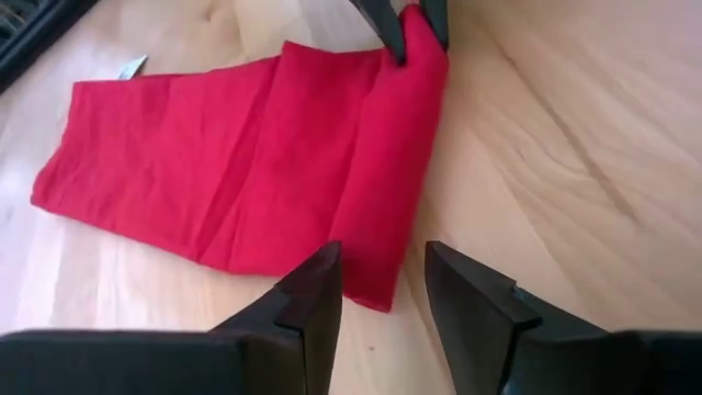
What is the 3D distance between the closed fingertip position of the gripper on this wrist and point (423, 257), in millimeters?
34

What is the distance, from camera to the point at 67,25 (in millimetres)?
474

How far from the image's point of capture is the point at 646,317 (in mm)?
101

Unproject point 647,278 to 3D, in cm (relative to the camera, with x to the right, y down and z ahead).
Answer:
(8.7, 2.3, 10.5)

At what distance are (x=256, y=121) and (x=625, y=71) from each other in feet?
0.574

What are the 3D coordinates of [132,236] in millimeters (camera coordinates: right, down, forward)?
(-142, 22, 226)

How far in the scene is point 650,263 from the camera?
0.105m

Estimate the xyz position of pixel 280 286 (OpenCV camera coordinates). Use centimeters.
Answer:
(-1.6, 1.8, 7.5)

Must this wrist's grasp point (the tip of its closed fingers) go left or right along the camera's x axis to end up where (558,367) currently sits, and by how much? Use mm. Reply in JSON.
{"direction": "right", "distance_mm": 19}

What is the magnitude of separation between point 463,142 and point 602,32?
0.068 m

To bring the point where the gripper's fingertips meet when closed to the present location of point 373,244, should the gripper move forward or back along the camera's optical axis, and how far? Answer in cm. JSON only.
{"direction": "forward", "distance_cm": 2.5}

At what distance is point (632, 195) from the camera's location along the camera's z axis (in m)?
0.114

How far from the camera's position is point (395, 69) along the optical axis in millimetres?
158

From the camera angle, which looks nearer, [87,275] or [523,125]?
[523,125]

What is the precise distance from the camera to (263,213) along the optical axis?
0.179 meters

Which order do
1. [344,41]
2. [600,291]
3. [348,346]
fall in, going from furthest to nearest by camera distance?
[344,41] → [348,346] → [600,291]

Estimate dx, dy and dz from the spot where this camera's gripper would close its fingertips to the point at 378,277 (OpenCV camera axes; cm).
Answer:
(-0.1, 0.9, 2.3)

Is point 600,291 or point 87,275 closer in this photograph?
point 600,291

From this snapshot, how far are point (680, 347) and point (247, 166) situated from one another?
0.192 m

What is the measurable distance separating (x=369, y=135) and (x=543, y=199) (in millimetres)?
71

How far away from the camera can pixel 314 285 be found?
7.5cm

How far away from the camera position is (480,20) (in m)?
0.170

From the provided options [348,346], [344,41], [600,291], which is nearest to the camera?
[600,291]

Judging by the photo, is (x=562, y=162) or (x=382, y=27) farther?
(x=382, y=27)

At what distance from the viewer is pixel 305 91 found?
7.48 inches

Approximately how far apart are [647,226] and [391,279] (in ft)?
0.275

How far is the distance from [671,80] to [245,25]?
0.846 ft
